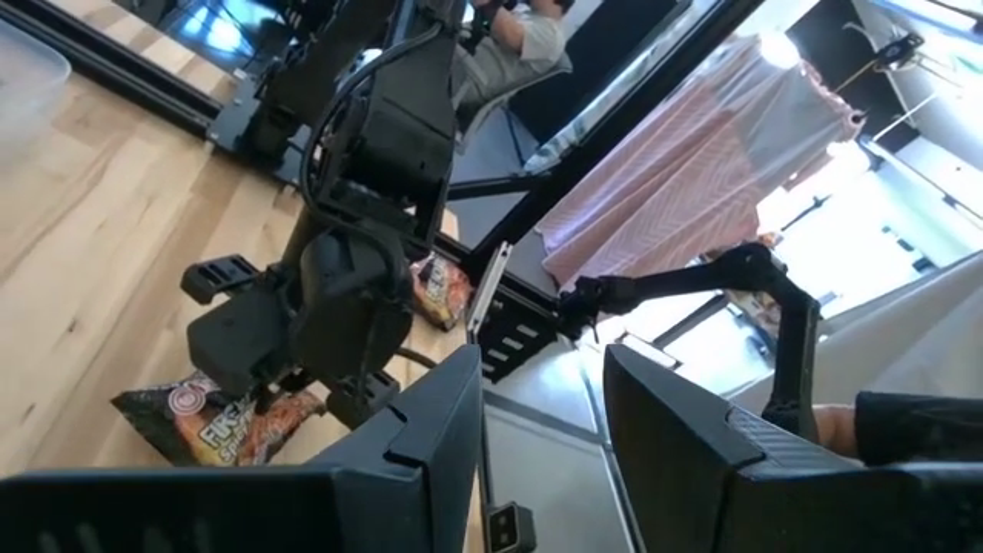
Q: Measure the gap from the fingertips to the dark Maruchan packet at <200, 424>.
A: ~0.362 metres.
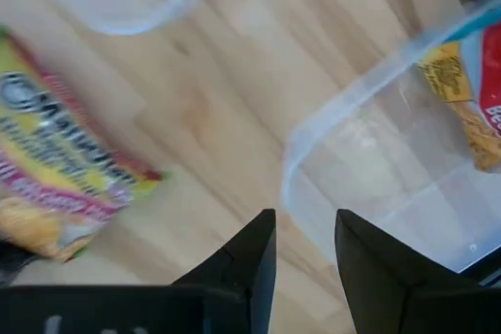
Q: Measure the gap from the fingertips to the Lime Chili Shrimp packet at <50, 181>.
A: ~0.185 metres.
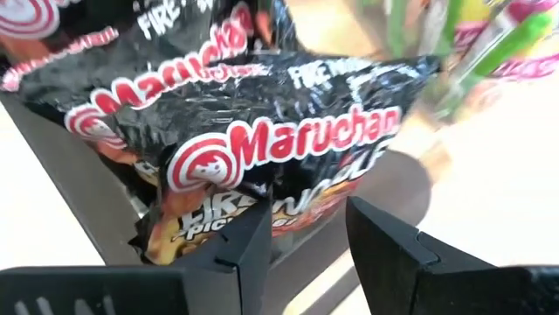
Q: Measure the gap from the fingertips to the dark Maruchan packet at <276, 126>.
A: ~0.041 metres.
